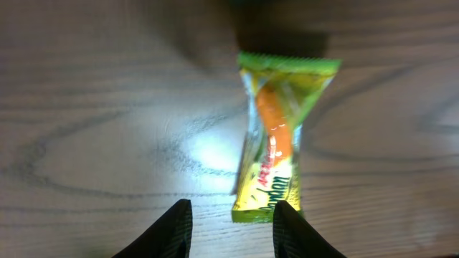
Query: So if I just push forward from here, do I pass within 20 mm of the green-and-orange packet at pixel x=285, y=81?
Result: No.
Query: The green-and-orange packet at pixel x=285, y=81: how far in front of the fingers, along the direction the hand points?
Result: 60 mm.
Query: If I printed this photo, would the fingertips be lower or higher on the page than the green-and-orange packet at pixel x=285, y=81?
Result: Lower.
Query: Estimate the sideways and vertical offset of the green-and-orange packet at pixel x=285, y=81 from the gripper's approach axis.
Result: Right 31 mm, up 39 mm.
